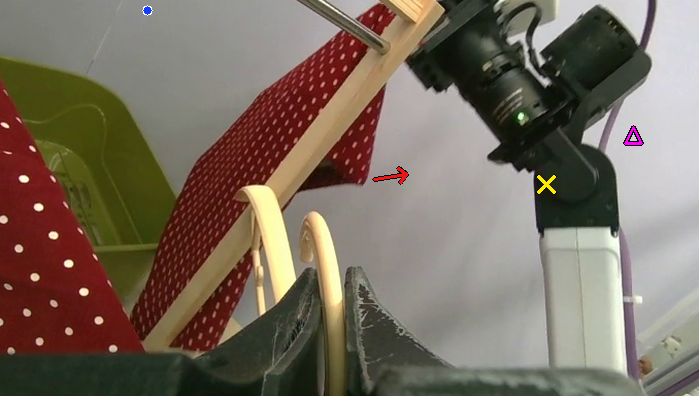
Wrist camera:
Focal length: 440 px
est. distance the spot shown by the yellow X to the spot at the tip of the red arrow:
395 mm
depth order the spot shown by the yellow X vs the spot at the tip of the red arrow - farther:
the spot at the tip of the red arrow
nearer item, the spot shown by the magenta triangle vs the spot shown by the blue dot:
the spot shown by the magenta triangle
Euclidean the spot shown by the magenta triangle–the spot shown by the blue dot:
820 mm
